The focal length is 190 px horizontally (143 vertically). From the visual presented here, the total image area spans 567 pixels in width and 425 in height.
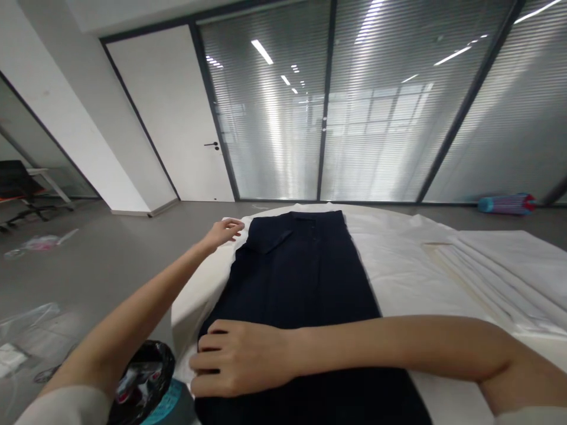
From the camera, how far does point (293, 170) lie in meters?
5.563

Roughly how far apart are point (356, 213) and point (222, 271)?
0.523m

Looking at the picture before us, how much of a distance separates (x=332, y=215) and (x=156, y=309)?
1.932 ft

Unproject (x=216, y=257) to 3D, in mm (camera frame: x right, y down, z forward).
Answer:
(-186, 165, 506)

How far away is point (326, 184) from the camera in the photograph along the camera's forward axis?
3.846 m

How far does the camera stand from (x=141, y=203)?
2264 mm

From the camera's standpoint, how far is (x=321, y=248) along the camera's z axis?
520mm

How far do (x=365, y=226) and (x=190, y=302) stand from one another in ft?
1.835

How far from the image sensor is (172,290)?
29.7cm

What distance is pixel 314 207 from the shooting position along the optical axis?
78.7cm

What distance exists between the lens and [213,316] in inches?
13.88

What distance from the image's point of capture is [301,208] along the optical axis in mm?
779

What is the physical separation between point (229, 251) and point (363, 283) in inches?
13.71

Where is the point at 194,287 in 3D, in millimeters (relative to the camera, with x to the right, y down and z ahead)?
(-203, 228, 412)

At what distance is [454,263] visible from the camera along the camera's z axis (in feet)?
1.504

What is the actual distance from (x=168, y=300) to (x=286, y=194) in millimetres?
4996

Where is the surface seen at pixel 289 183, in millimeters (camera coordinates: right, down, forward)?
(153, -1084, 5245)
